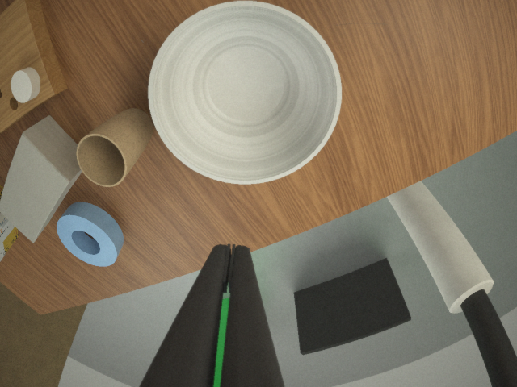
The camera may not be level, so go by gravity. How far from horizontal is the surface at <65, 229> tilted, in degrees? approximately 0°
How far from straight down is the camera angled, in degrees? approximately 35°
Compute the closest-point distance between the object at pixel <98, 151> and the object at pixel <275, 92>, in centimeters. approximately 1.9 cm
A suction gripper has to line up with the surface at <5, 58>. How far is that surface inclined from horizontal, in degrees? approximately 0°
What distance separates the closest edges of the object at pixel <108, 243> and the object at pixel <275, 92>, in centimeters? approximately 12.0 cm
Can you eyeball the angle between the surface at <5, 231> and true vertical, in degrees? approximately 0°
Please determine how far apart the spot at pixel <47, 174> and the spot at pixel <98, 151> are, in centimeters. approximately 5.2 cm
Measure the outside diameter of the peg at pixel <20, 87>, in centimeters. approximately 2.3 cm
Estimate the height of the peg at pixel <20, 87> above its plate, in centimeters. approximately 1.0 cm
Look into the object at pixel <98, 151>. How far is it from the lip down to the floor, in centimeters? approximately 4.7 cm
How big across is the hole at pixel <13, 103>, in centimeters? approximately 1.1 cm
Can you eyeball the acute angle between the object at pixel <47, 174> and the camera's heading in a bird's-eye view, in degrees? approximately 54°
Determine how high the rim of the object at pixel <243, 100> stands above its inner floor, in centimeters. approximately 3.6 cm
